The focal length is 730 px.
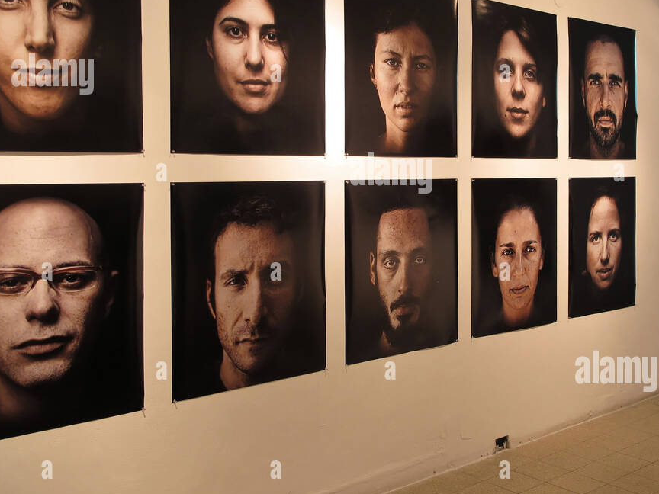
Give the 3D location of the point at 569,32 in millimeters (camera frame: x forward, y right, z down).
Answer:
(4715, 1604, -1437)

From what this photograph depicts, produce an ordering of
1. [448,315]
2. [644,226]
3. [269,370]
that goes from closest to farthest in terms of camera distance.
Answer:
1. [269,370]
2. [448,315]
3. [644,226]

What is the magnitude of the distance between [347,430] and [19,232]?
1.83m

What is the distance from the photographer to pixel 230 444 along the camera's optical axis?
130 inches

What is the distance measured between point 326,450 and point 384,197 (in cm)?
129

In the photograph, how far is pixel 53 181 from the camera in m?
2.78

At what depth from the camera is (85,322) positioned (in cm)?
288

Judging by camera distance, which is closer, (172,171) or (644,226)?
(172,171)

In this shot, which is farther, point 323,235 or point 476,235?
point 476,235

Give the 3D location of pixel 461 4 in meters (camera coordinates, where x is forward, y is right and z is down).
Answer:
(4.07, 0.75, -1.39)

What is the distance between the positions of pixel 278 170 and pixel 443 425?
1.77 metres

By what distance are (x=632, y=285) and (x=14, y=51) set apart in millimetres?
4401

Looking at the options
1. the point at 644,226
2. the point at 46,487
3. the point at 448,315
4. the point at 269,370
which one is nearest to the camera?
the point at 46,487

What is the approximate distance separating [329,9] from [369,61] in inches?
13.2

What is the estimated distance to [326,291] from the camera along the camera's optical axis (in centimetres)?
361

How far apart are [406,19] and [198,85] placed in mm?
1286

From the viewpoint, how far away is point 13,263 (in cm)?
271

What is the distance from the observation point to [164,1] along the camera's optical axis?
3004 millimetres

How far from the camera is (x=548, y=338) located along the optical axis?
4734 mm

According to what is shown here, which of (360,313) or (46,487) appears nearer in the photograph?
(46,487)

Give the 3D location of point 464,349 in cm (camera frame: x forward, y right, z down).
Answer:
(422, 79, 59)

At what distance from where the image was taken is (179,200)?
10.2 ft

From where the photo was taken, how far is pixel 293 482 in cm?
350
